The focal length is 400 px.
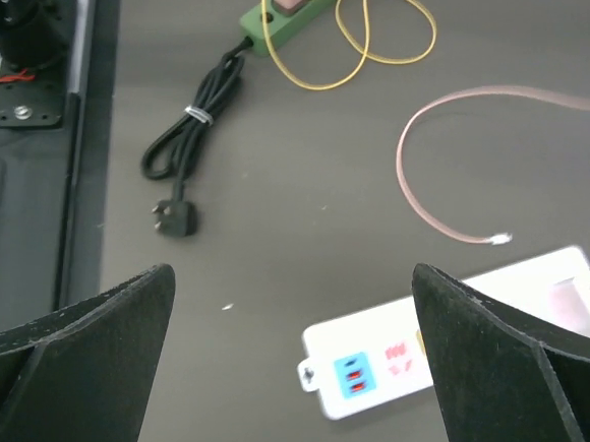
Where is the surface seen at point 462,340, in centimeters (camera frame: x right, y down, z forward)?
(4.5, 3.2, 10.6)

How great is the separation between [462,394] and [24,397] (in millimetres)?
100

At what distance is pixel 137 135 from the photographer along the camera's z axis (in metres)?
0.44

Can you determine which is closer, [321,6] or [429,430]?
[429,430]

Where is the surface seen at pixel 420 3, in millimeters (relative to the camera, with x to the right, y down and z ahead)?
(177, -308, 554)

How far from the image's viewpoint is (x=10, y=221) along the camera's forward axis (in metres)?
0.39

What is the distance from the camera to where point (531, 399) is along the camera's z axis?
74 millimetres

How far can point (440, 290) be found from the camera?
4.90 inches

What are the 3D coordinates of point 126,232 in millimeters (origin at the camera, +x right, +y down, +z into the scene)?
(-168, 11, 400)

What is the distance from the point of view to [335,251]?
0.41 meters

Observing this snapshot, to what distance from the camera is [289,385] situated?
0.36 metres

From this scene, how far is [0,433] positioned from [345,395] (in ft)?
1.01

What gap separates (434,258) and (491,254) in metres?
0.07

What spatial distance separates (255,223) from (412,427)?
0.800 feet

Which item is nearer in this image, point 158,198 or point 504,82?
point 158,198

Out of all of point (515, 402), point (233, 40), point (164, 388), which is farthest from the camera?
point (233, 40)

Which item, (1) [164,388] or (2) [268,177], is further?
(2) [268,177]

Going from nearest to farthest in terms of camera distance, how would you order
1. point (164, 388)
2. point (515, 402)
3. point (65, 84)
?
point (515, 402) → point (164, 388) → point (65, 84)

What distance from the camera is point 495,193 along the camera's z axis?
0.45 m

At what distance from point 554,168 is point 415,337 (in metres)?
0.29

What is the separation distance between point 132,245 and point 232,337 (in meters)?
0.13

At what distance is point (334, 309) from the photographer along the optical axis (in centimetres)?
39.0

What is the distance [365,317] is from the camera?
0.36 metres
